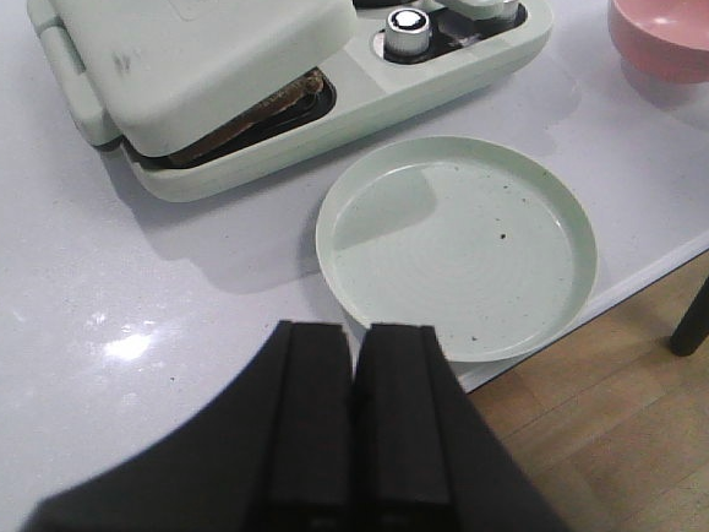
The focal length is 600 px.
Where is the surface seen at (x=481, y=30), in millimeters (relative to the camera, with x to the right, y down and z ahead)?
(99, -183, 458)

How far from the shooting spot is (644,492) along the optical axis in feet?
3.528

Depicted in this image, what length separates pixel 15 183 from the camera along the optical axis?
0.451 metres

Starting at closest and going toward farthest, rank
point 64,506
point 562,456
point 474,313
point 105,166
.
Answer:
point 64,506 → point 474,313 → point 105,166 → point 562,456

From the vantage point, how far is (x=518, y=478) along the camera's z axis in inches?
3.02

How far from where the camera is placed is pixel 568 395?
1.170 meters

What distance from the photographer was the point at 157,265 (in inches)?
16.14

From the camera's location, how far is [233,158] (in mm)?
387

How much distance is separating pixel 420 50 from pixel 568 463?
0.900m

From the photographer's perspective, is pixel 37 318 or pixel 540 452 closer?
pixel 37 318

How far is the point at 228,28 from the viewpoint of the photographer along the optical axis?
0.359 m

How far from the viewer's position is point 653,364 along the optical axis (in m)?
1.206

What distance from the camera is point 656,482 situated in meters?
1.084

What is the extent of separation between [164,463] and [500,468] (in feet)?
0.135

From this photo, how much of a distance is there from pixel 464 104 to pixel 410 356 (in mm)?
432

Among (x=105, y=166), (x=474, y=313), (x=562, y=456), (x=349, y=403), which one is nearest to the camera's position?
(x=349, y=403)

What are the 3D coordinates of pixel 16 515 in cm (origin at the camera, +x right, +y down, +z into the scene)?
(-17.6, 12.9, 32.3)

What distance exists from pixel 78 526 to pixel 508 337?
0.332 meters

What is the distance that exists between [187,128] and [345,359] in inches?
11.37

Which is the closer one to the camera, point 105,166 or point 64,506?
point 64,506

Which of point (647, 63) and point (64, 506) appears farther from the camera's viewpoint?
point (647, 63)

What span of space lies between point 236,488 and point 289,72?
33.0 cm

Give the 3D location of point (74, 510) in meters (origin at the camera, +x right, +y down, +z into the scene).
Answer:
(-0.029, 0.025, 0.065)
